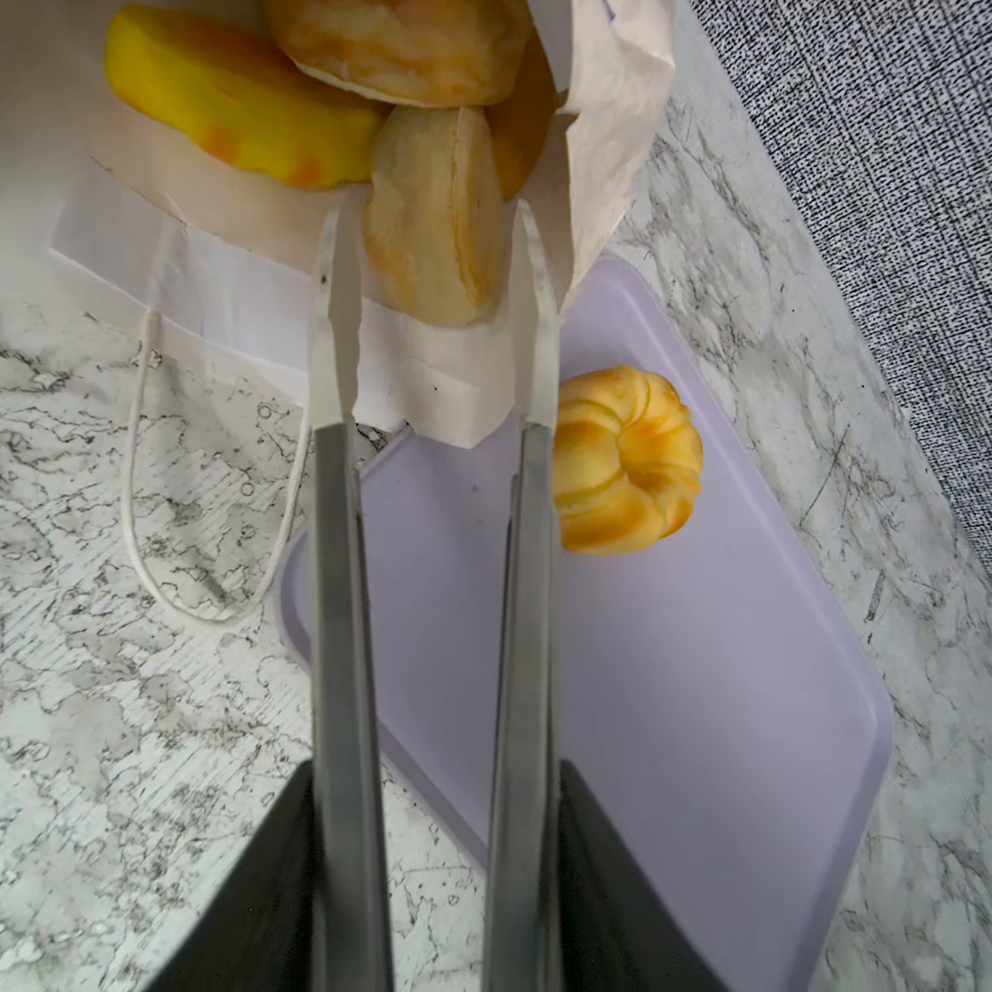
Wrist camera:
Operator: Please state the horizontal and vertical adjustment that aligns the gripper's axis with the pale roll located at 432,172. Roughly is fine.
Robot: About 0 centimetres to the left and 9 centimetres up.
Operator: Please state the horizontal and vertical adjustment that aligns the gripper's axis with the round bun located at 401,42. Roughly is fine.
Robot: About 1 centimetre to the left and 12 centimetres up.
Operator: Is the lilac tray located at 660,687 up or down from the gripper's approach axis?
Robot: To aim directly at the lilac tray located at 660,687, the end effector must shift, in its own frame, down.
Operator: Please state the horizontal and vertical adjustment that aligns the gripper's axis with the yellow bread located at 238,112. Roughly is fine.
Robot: About 7 centimetres to the left and 11 centimetres up.
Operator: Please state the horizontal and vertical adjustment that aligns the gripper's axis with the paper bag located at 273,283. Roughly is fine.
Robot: About 7 centimetres to the left and 5 centimetres up.
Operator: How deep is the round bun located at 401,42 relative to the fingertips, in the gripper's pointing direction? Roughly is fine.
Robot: 16 centimetres or so.
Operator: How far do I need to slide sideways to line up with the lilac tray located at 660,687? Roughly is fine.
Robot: 12 centimetres to the right, more or less.
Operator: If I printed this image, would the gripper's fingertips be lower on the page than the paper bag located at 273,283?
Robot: Yep.
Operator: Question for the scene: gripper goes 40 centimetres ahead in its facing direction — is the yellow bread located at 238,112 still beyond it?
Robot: Nope.
